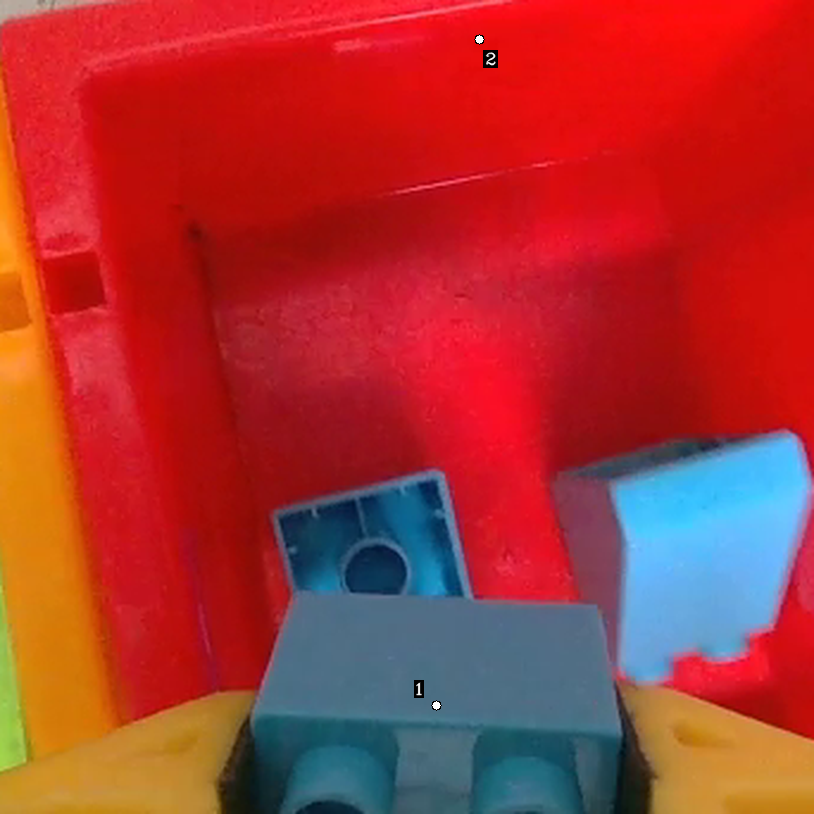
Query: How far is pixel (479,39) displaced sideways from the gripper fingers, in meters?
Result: right by 0.007 m
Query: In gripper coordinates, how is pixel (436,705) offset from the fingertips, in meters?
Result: right by 0.000 m, then up by 0.013 m, then back by 0.009 m
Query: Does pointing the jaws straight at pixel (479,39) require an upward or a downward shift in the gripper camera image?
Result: up
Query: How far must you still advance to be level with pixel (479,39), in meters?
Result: around 0.065 m
